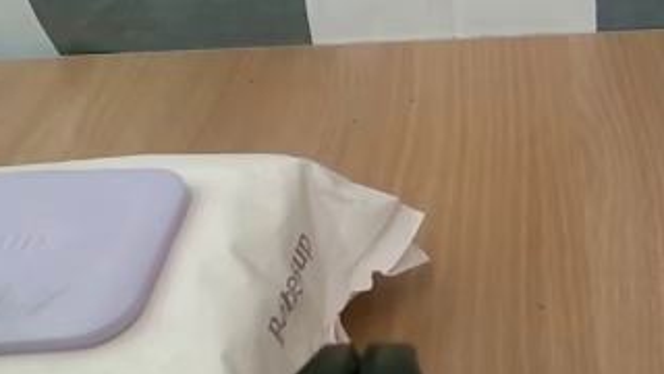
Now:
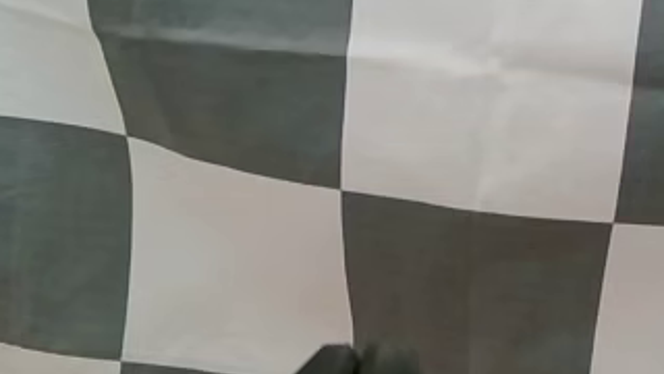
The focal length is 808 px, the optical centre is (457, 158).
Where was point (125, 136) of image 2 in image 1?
out of view
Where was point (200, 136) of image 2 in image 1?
out of view
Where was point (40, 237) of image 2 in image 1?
out of view
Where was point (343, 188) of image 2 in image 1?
out of view
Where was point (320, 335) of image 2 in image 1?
out of view
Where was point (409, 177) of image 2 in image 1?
out of view
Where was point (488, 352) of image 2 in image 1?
out of view
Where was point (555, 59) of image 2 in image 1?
out of view
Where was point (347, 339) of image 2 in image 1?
out of view
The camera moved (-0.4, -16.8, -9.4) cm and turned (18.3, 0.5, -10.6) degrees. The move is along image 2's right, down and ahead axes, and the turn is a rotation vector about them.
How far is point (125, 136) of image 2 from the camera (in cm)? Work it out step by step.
Same point in image 1: out of view, so can't triangulate
Depth ≈ 50.4 cm
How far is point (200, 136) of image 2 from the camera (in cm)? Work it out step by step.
Same point in image 1: out of view, so can't triangulate
Depth ≈ 48.3 cm
